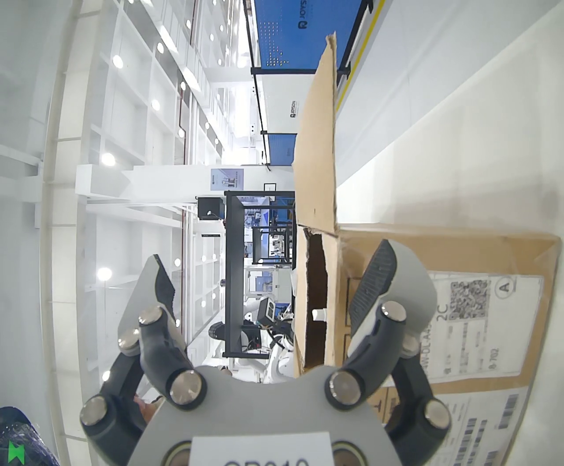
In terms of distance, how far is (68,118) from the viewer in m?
3.105

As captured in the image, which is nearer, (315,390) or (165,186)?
(315,390)

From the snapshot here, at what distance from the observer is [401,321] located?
71 mm

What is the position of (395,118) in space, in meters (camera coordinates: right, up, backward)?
(0.900, 0.861, -1.525)

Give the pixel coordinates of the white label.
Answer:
[476, 327]

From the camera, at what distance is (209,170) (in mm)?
3988

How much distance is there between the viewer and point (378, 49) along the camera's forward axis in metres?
1.733

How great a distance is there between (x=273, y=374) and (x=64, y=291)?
4340mm

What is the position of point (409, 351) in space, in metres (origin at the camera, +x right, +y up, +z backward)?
(0.049, -0.043, -0.076)

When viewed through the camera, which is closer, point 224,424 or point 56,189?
point 224,424

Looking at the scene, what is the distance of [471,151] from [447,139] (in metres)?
0.041

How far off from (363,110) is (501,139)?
2358mm

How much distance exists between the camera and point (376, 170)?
1.453 feet

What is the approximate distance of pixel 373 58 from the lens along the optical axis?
1.831 m

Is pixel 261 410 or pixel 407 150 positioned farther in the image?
pixel 407 150

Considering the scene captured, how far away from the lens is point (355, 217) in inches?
22.92

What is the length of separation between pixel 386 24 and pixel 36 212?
16.455ft

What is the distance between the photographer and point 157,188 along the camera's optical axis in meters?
4.135
